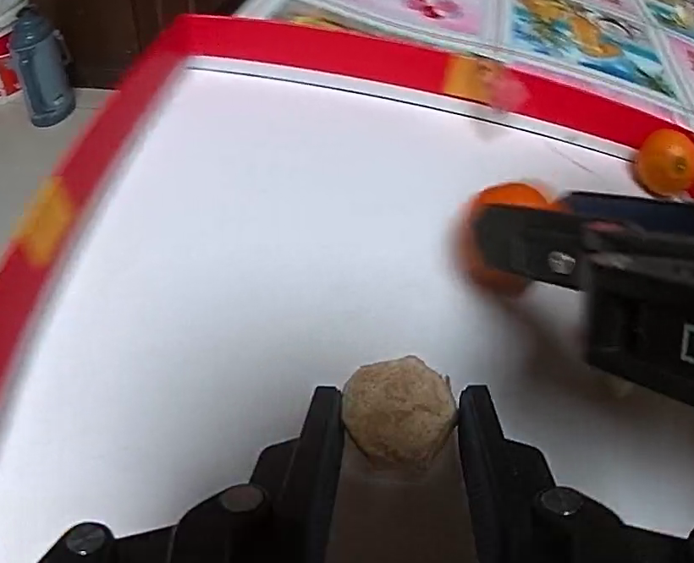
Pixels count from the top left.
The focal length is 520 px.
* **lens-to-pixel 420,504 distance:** 0.13 metres
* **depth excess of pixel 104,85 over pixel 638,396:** 1.27 metres
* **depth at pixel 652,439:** 0.14 metres
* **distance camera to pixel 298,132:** 0.20 metres
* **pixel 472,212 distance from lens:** 0.17 metres
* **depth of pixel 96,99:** 1.39 metres
